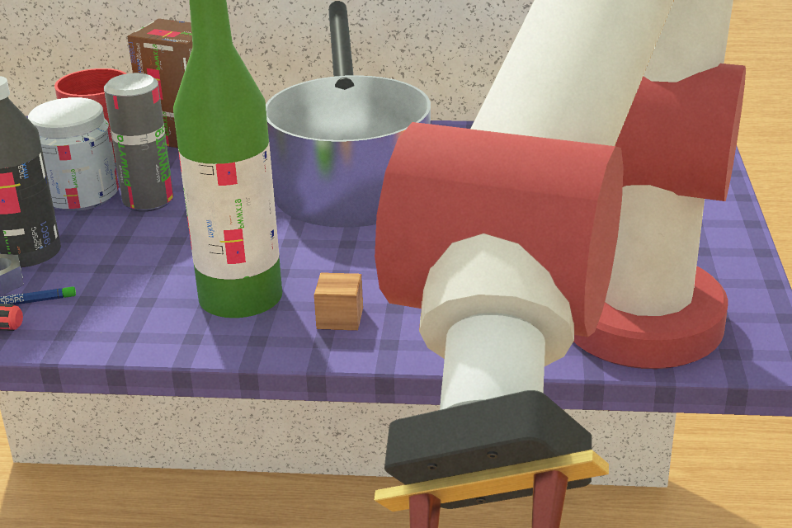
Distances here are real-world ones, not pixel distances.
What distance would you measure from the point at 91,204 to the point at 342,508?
799 mm

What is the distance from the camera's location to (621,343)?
3.081ft

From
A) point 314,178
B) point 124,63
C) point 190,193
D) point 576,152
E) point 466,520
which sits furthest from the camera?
point 466,520

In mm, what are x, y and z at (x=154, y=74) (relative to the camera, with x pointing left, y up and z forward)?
(268, 211, 1302)

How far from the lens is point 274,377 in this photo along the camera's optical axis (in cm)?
96.2

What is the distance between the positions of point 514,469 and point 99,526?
139.7 centimetres

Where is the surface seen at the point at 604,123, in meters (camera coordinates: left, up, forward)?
(-0.117, 0.079, 0.658)

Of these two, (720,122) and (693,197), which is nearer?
(720,122)

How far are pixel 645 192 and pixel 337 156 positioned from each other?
34.0 centimetres

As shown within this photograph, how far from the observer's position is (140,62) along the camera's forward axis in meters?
1.302

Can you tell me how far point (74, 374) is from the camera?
0.979 m

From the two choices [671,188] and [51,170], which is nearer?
[671,188]

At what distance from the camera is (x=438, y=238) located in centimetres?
60.9

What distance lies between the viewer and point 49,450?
192.9 centimetres

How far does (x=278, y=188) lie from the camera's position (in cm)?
119.2

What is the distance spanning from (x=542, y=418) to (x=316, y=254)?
2.002 ft

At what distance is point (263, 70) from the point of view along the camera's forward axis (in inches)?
61.15
